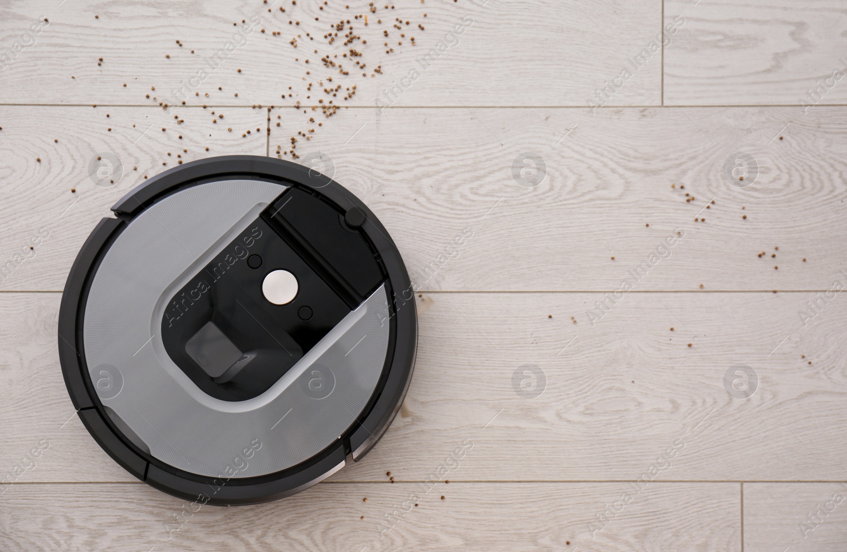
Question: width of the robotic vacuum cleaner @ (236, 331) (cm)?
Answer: 35.0

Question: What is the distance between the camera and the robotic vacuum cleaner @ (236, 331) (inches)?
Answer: 25.9

